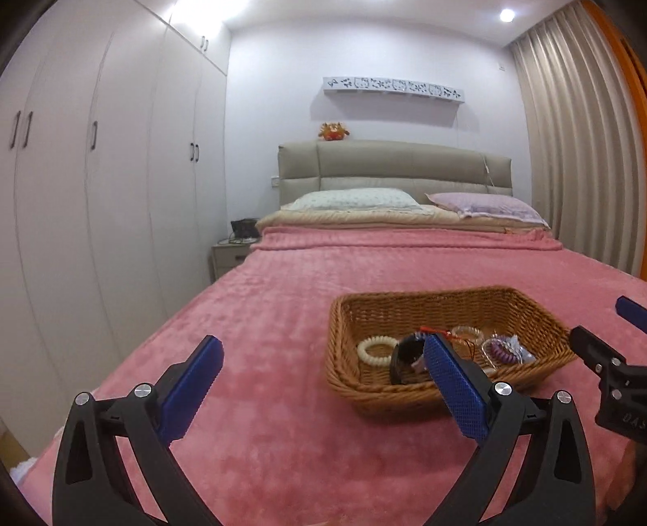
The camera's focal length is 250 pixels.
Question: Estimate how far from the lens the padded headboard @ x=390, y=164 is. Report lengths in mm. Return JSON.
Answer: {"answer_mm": 1624}

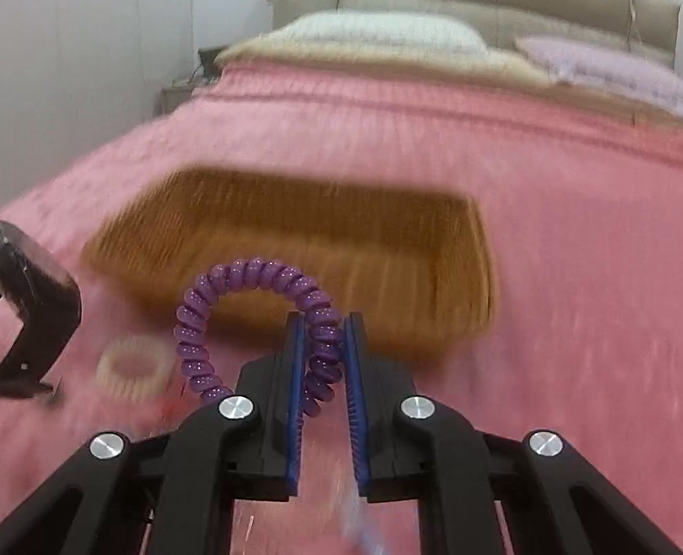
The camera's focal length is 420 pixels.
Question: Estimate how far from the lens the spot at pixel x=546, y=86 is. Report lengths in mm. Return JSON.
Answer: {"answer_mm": 1004}

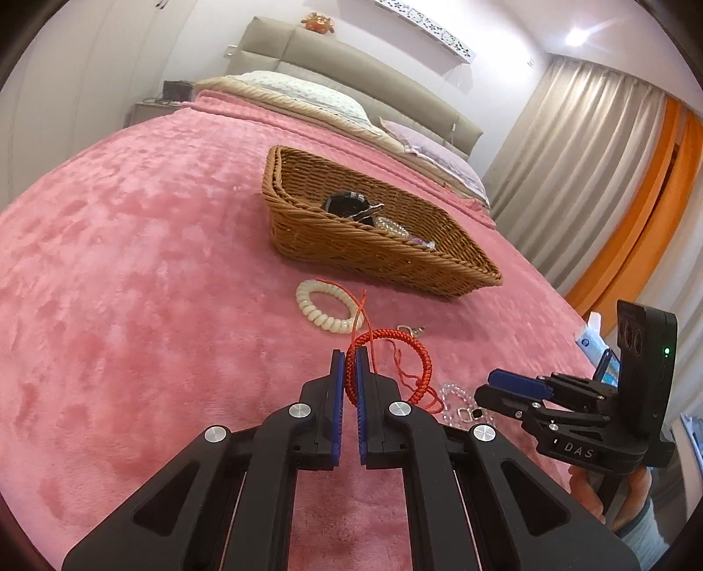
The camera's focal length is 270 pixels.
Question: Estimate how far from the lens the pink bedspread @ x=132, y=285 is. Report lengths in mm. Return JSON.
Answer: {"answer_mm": 127}

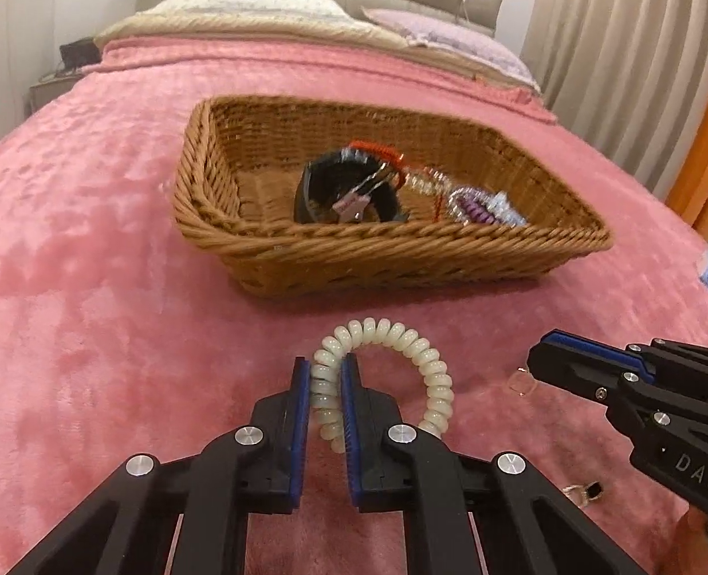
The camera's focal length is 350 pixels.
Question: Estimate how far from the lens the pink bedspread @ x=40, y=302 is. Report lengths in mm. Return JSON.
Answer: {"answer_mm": 132}

